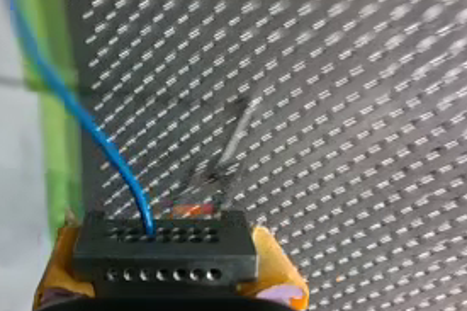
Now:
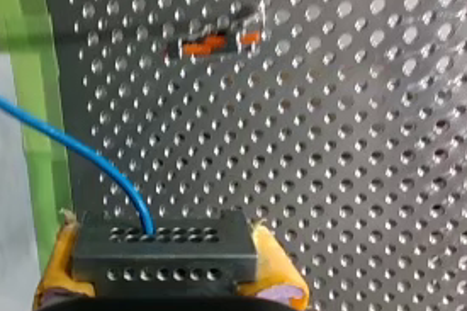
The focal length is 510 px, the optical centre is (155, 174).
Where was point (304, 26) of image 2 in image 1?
[285, 124]
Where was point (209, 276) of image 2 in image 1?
moved
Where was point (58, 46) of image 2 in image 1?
[82, 95]
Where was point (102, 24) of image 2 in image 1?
[117, 87]
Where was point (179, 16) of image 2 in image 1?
[184, 95]
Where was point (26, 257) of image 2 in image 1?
[37, 246]
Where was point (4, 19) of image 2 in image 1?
[33, 66]
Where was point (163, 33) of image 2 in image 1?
[170, 104]
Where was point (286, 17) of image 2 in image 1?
[271, 114]
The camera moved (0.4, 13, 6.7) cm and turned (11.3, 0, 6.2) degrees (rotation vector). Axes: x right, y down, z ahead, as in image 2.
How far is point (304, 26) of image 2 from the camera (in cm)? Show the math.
Same point in image 1: (285, 124)
Lens distortion: small
With the camera's turn undone = (285, 124) rotated by (-11.3, 0, -6.2) degrees = (284, 211)
Parallax in y = 211 - 26 = 185 px
Pixels from centre = 211 - 174 = 37 px
Depth = (focal length × move down - pixels from centre × move ahead) / parallax = (510 × 13 - 37 × 6.7) / 185 = (6630 - 247.9) / 185 = 6382.1 / 185 = 34.5 cm
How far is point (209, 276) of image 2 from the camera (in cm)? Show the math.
Same point in image 1: it moved, so can't triangulate
Depth ≈ 11.1 cm
